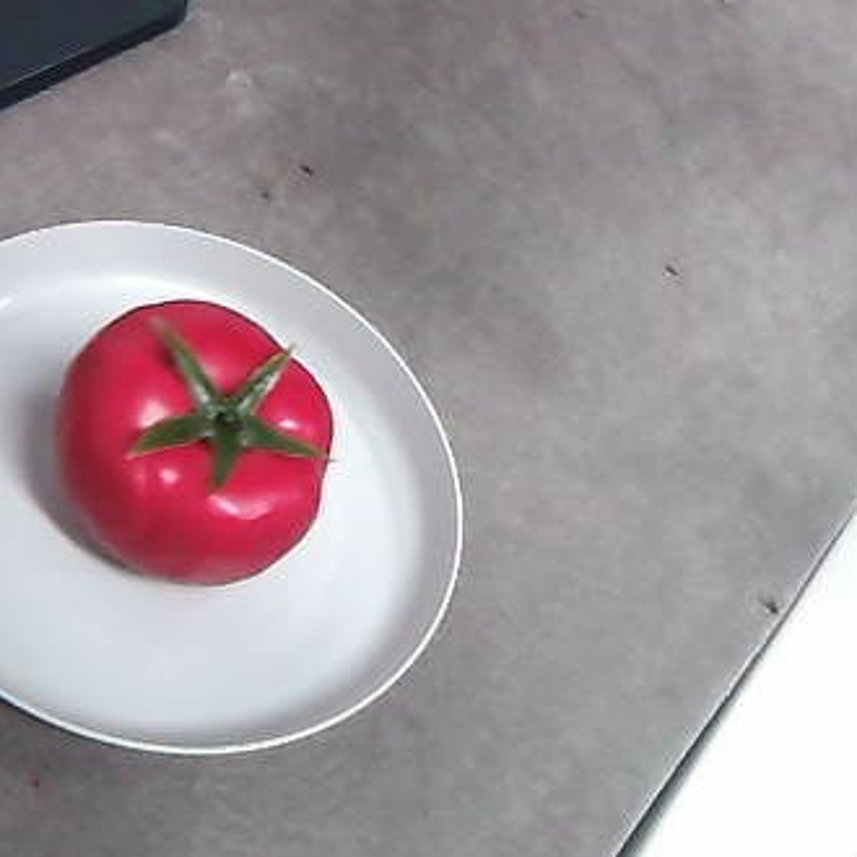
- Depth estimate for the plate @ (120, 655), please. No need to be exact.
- It's about 35 centimeters away.
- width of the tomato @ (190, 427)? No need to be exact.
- Best guess: 8 centimeters.
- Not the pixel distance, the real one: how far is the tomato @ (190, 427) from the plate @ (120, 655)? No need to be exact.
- Approximately 7 centimeters.
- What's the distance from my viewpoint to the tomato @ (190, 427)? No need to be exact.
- Roughly 33 centimeters from the viewpoint.
